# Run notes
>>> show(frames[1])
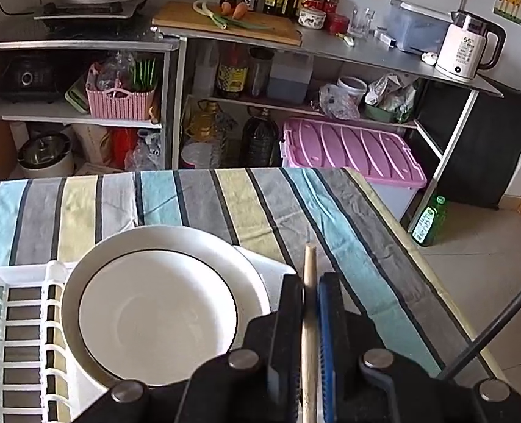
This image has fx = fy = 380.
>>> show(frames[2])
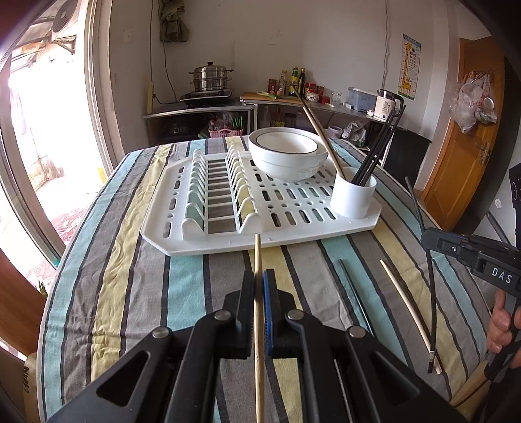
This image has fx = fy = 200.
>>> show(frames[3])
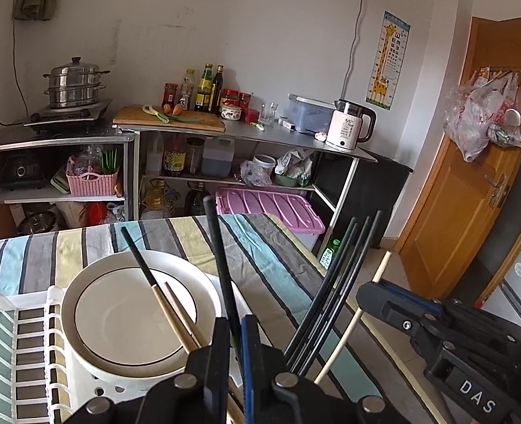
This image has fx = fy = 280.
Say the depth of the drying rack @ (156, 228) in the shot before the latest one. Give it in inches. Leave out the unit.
10.4

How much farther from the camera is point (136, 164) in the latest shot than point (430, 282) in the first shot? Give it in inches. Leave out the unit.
24.8

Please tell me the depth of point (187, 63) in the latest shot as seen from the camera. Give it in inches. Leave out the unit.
50.4

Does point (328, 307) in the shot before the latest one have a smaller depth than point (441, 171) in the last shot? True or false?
True

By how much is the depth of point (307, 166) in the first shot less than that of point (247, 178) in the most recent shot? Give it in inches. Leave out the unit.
10.2

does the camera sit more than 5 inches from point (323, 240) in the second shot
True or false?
True

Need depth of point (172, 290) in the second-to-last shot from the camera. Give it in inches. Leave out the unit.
8.2

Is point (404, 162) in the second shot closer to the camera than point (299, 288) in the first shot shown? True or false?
False

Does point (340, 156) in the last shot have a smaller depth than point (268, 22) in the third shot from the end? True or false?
False

